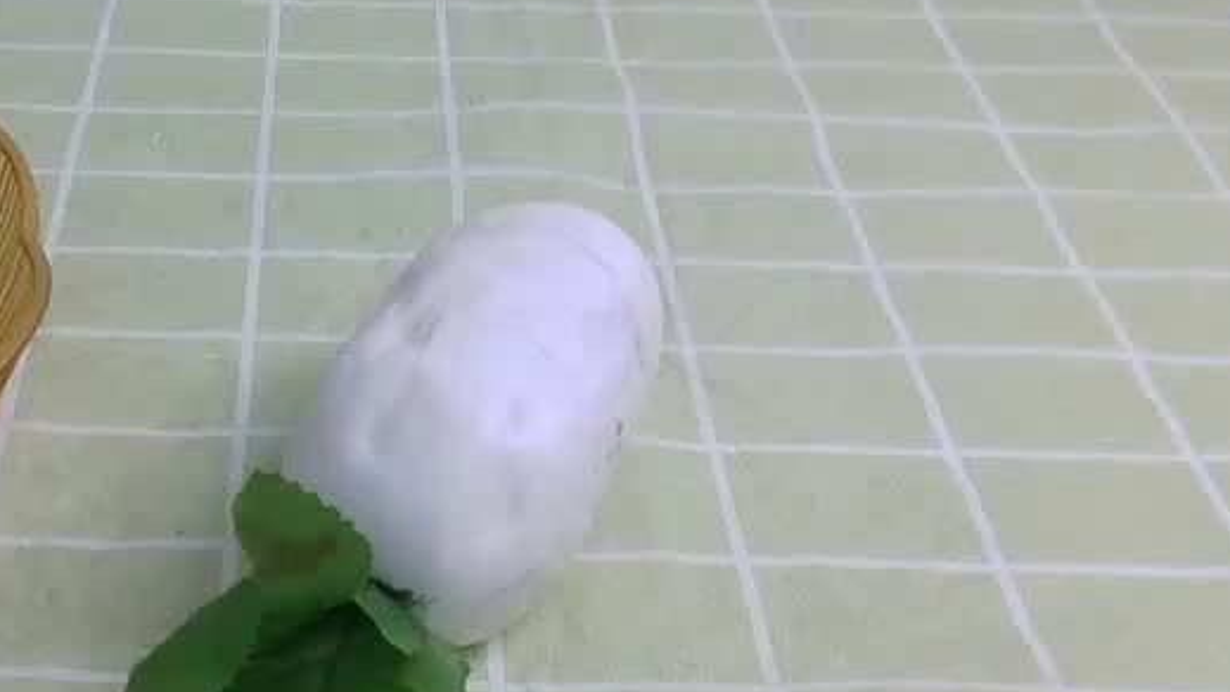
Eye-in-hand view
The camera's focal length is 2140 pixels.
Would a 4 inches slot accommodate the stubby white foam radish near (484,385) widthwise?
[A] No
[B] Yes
[B]
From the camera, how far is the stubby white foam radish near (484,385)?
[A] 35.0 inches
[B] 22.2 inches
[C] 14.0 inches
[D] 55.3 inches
[C]
